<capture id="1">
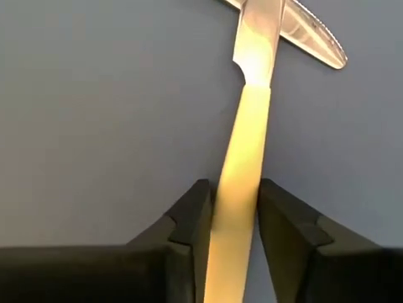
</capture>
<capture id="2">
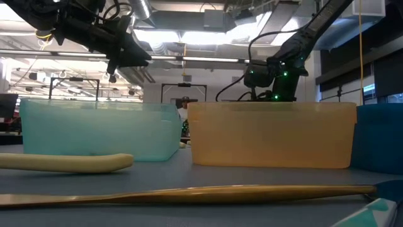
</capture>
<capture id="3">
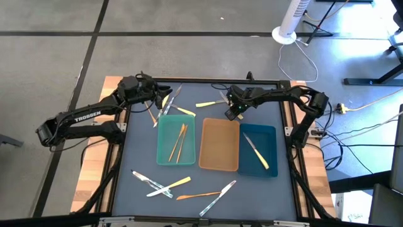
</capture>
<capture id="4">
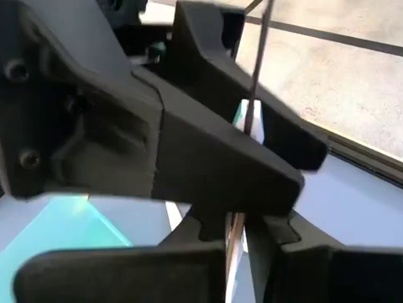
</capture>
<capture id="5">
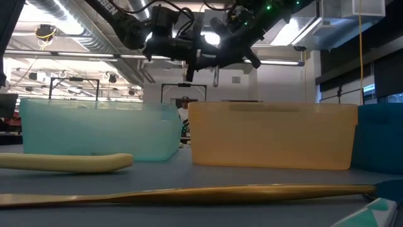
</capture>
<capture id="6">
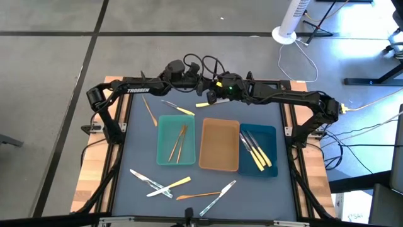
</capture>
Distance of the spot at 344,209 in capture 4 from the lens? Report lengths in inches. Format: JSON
{"answer_in": 11.9}
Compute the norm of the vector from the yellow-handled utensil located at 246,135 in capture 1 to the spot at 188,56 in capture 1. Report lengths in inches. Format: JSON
{"answer_in": 1.5}
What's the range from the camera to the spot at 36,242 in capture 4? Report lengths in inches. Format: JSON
{"answer_in": 13.9}
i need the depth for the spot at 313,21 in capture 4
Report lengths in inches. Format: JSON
{"answer_in": 72.5}
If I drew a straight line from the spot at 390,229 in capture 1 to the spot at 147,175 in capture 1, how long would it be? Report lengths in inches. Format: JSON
{"answer_in": 3.9}
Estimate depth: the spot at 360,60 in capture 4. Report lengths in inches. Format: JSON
{"answer_in": 59.6}
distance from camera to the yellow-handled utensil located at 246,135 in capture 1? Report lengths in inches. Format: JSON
{"answer_in": 3.9}
